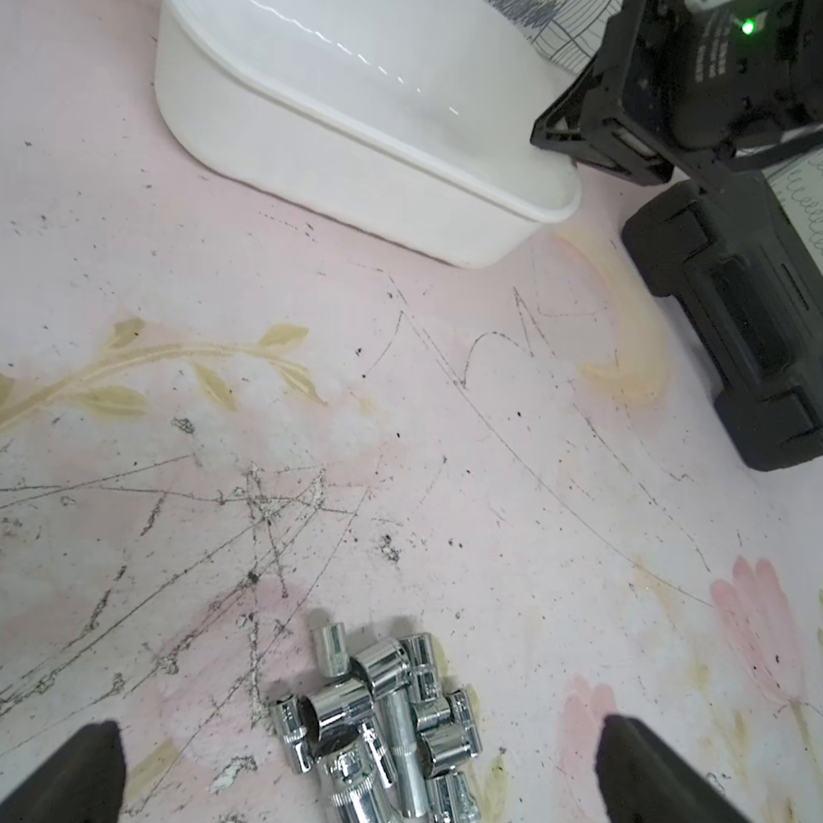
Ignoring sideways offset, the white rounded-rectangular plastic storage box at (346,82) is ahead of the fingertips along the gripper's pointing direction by 35.8 centimetres.
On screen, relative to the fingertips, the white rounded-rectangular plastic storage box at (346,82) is higher.
